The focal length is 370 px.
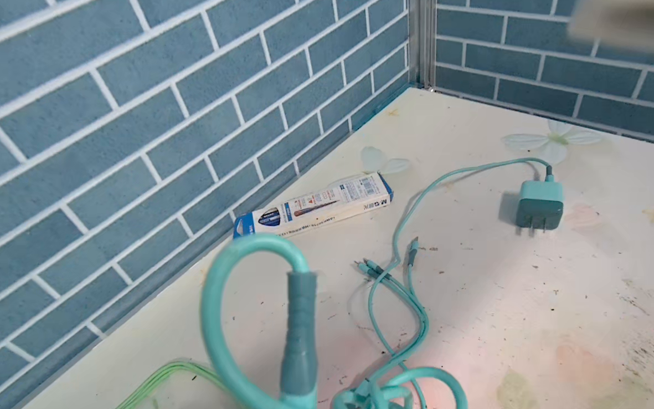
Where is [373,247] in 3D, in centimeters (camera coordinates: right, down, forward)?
(5.3, 5.0, 43.1)

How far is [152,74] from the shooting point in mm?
407

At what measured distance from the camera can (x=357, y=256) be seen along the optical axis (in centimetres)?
42.4

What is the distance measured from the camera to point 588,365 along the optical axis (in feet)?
0.942

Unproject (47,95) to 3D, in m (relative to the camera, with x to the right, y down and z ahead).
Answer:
(-0.241, -0.084, 0.349)

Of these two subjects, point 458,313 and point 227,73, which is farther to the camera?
point 227,73

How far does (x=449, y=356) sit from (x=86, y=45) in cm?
41.1

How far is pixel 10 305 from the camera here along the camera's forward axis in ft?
1.194

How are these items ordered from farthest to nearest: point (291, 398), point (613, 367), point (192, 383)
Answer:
point (192, 383)
point (613, 367)
point (291, 398)

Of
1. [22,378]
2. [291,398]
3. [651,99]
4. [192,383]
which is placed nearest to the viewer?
[291,398]

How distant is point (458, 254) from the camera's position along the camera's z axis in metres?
0.399

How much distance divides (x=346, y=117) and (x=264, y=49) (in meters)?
0.187

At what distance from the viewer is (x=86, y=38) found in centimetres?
36.0

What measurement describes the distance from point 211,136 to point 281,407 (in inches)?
17.27

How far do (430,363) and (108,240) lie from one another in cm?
36.3

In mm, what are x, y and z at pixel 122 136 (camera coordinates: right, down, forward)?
(-208, -60, 401)

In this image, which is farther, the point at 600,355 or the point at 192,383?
the point at 192,383

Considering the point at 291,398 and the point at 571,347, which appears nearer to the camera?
the point at 291,398

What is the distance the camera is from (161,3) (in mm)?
397

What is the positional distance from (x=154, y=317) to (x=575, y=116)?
643mm

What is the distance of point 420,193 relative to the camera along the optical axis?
0.483 meters

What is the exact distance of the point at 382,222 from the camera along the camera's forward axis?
0.458 metres

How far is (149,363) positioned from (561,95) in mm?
652
